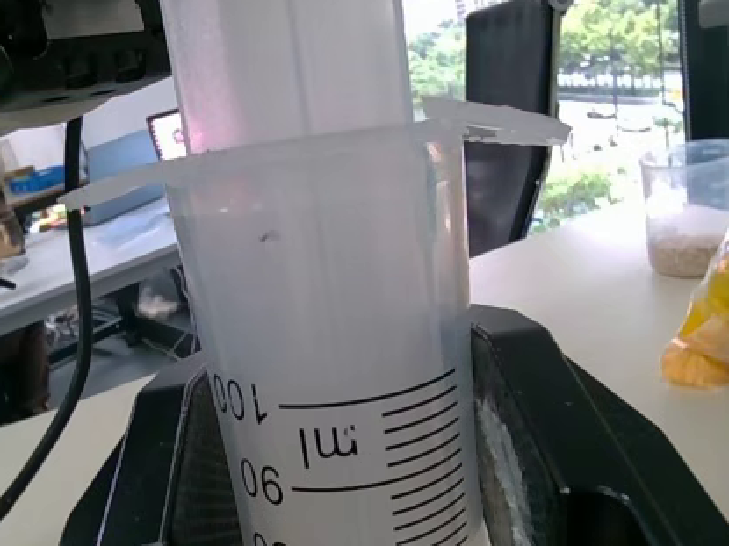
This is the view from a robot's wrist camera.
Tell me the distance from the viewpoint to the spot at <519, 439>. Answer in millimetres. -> 68 millimetres
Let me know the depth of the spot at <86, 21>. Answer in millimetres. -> 111 millimetres
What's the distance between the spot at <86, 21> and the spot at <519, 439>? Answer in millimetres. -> 94 millimetres
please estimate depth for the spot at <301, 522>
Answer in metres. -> 0.077 metres
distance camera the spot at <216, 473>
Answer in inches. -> 3.0 inches
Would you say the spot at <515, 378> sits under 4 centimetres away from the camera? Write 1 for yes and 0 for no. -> 0
